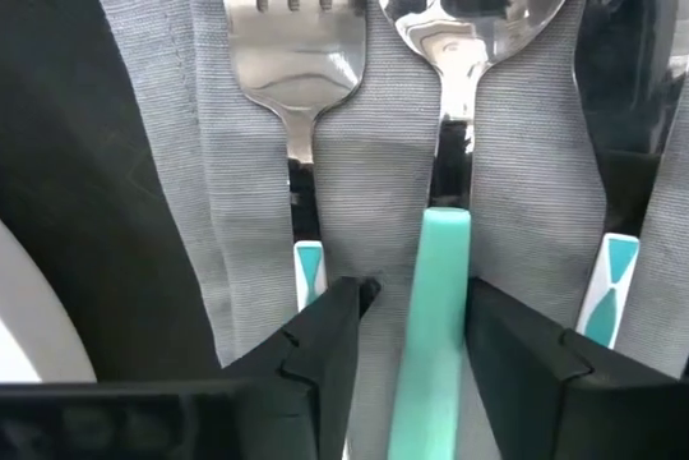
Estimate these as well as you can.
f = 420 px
Suppose a light puff of air blows the fork at pixel 296,64 slightly toward the camera's right. Do the fork at pixel 296,64 and the spoon at pixel 443,257 end up closer together or further apart?
=> closer together
If the aim is to nudge the fork at pixel 296,64 so it ends up nearer the spoon at pixel 443,257, should the gripper contact the fork at pixel 296,64 on its right or left side from the camera's perspective?
=> left
Which side of centre would the knife at pixel 615,270 appear on in a copy of this photo wrongly mirrored left-to-right once, left or right?
=> left
If the camera rolled a half turn around its lens axis, which side of the image would the knife at pixel 615,270 be on, left or right?
=> left
